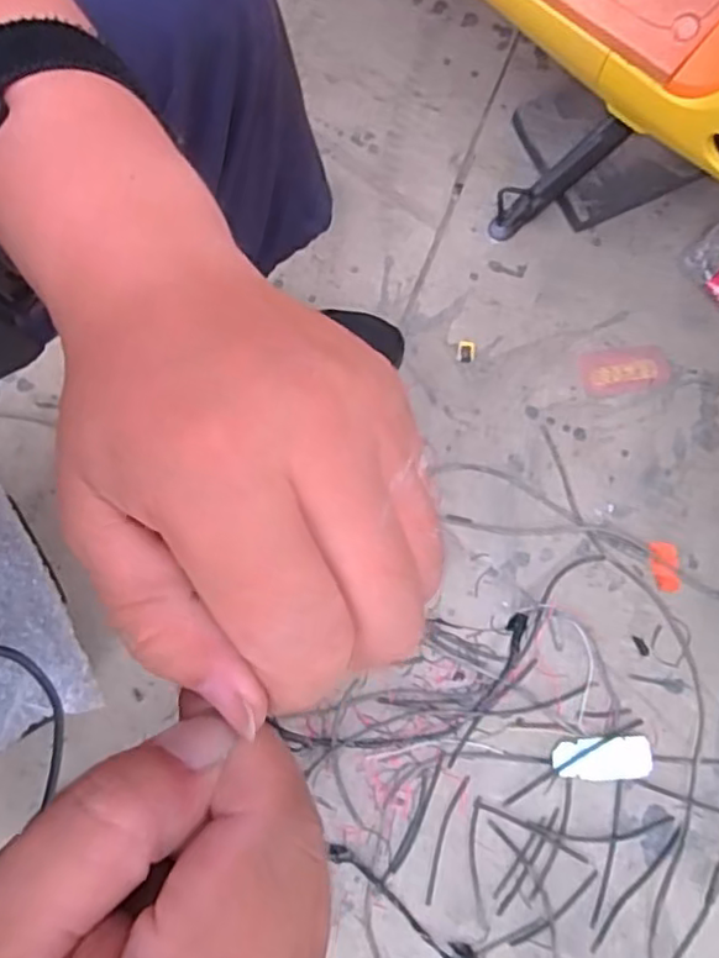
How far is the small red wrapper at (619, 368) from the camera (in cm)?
79.5
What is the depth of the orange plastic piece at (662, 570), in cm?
75.5
